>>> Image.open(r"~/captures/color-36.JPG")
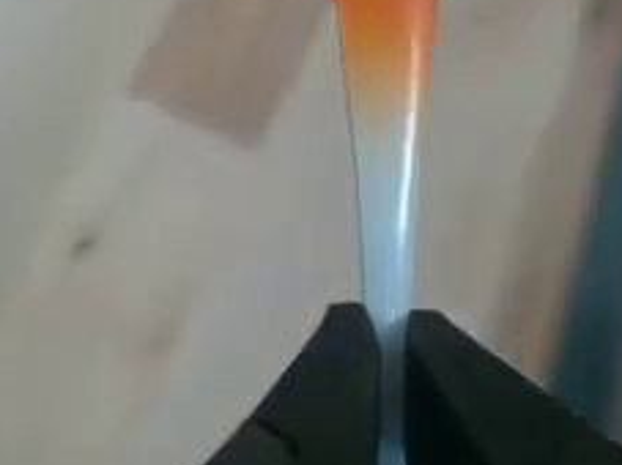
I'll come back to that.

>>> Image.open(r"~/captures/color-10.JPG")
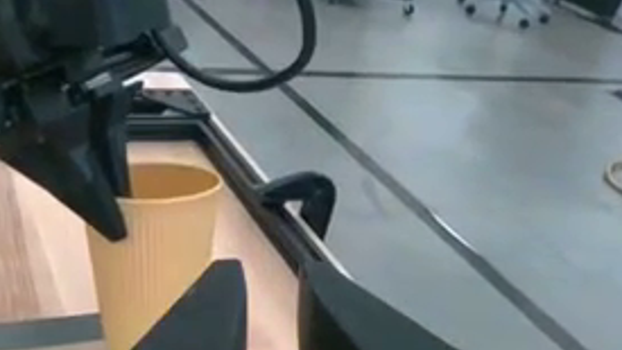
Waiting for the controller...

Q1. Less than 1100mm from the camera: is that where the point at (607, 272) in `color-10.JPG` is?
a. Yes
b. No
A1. b

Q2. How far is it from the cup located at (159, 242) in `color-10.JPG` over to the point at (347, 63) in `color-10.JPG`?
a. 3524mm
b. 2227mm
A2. a

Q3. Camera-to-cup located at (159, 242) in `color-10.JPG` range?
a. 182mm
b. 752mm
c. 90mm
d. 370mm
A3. d

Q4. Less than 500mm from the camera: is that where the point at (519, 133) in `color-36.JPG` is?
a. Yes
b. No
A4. a

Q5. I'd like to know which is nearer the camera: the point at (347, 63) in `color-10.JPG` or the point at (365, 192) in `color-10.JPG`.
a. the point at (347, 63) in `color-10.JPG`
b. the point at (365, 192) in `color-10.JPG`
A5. b

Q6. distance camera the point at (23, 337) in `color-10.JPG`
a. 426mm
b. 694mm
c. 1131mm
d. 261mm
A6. a

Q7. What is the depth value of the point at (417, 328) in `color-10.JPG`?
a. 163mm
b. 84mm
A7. b

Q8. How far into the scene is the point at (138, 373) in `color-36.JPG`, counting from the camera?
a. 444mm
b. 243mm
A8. b

